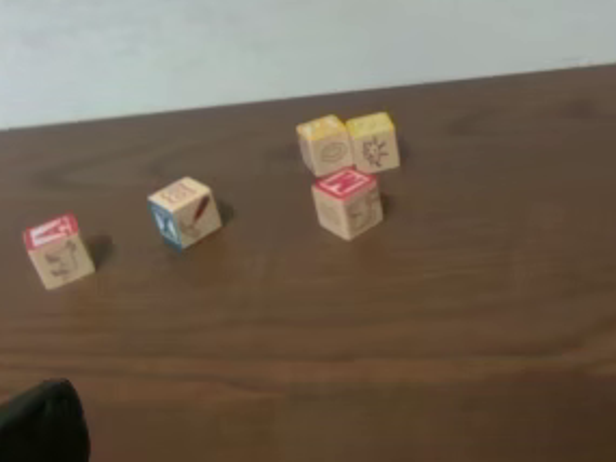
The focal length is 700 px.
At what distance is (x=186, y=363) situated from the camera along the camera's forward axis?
1.219 feet

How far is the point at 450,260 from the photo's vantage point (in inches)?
15.43

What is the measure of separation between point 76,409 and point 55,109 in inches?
24.55

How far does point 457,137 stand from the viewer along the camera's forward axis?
510 millimetres

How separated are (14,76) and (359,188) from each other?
397 mm

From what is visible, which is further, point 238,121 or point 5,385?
point 238,121

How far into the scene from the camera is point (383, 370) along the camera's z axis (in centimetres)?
33.6

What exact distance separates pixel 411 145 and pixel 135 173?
0.215 metres

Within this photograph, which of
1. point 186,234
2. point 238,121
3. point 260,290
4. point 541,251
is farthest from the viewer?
point 238,121

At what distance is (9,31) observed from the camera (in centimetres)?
64.2

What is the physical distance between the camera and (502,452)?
283mm

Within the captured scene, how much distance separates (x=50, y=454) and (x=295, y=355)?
0.875 feet

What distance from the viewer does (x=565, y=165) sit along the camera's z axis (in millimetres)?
447

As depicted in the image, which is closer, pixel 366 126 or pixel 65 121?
pixel 366 126

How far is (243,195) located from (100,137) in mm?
199

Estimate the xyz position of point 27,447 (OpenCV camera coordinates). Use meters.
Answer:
(-0.032, 0.025, 0.091)

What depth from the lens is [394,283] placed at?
38.5 cm

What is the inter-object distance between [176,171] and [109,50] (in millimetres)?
158

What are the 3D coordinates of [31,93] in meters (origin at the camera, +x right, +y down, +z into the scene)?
(-0.247, -0.126, 0.674)

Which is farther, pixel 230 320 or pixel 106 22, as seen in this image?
pixel 106 22

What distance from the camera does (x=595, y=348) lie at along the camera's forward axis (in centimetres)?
31.3

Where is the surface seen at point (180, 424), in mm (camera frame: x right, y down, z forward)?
(-56, 87, 339)

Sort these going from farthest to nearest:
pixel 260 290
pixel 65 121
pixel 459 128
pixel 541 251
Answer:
pixel 65 121 > pixel 459 128 > pixel 260 290 > pixel 541 251
